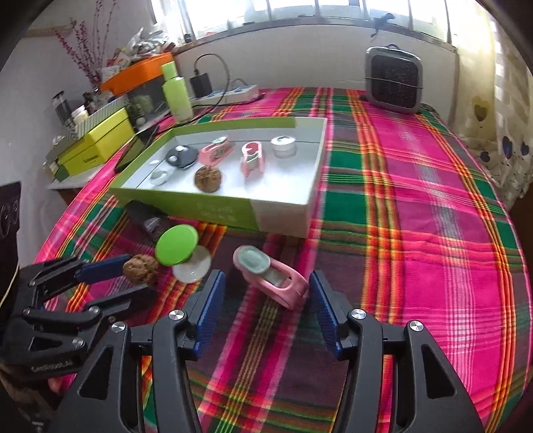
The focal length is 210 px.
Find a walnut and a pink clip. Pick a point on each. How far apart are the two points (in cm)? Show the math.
Walnut: at (139, 269), depth ≈ 12.9 cm
Pink clip: at (252, 160), depth ≈ 20.7 cm
Difference in the image plane ≈ 12.8 cm
Depth difference = 20.7 − 12.9 = 7.8 cm
Distance = √(difference in the image plane² + depth difference²) = √(12.8² + 7.8²) = 15.0 cm
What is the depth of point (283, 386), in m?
0.089
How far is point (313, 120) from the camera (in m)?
0.213
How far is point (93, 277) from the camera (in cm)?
12.6
